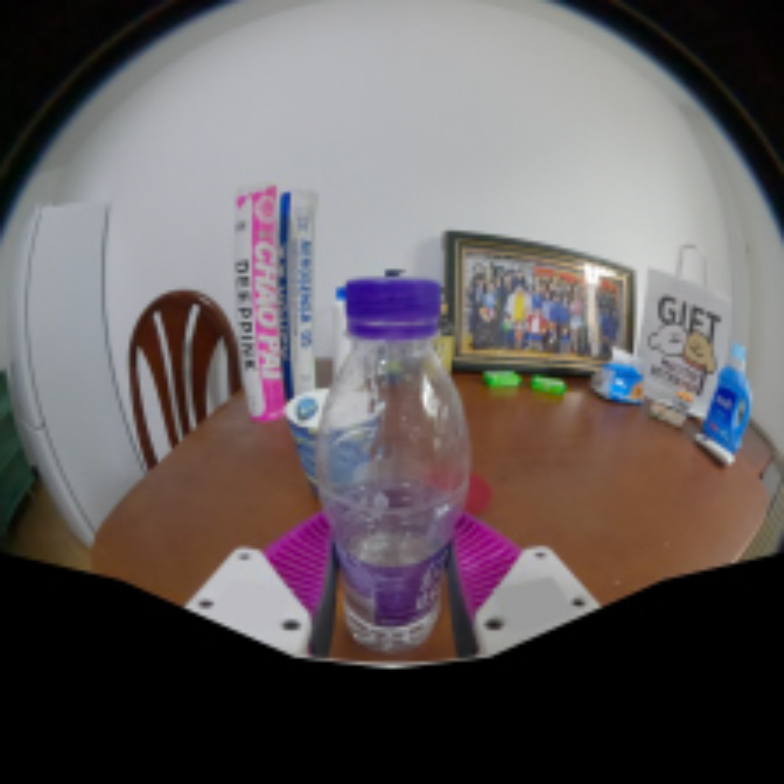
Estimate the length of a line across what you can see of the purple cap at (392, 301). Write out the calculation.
True size ≈ 1.7 cm
Edges: (392, 278), (392, 337)
Size in the image = 337 − 278 = 59 px
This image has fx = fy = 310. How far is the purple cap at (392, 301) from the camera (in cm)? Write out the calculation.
Depth = focal length × true size ÷ size in the image = 310 × 1.7 ÷ 59 = 8.9 cm
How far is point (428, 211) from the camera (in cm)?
68.0
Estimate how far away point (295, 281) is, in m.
0.478
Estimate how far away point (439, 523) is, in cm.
9.7
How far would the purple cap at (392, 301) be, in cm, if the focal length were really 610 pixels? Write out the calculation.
Depth = focal length × true size ÷ size in the image = 610 × 1.7 ÷ 59 = 17.6 cm
